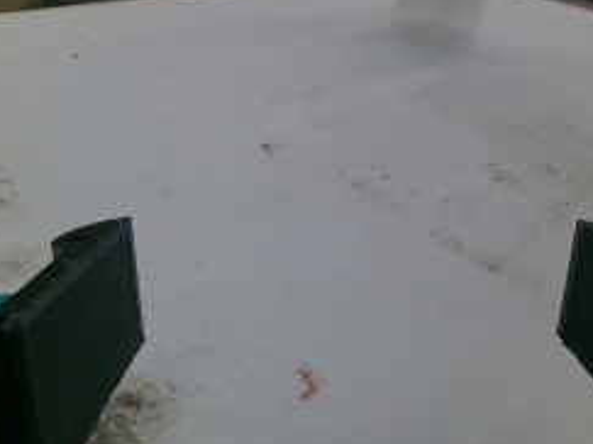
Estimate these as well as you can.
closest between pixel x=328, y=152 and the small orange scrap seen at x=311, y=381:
small orange scrap seen at x=311, y=381
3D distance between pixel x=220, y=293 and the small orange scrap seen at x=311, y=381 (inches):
1.8
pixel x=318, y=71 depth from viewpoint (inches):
13.9
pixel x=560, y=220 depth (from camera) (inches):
9.3
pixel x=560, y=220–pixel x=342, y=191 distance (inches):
3.9
